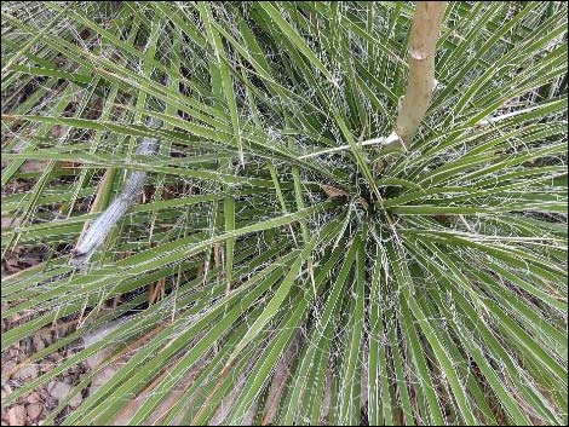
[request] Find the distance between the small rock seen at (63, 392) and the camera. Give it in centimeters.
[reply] The depth is 127.5 cm.
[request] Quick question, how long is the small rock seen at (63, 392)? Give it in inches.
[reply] 2.0 in, roughly.
